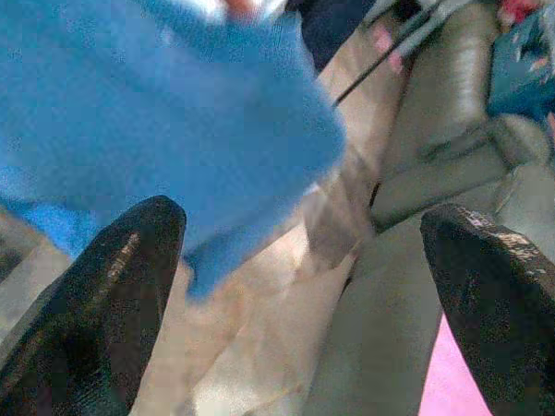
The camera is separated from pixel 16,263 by 67 cm.
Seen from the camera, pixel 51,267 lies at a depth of 70 cm.
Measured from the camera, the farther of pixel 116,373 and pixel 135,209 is pixel 135,209.
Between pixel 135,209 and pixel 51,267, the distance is 74 cm.
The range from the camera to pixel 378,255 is 101 cm.
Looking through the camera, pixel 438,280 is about 10 cm away.
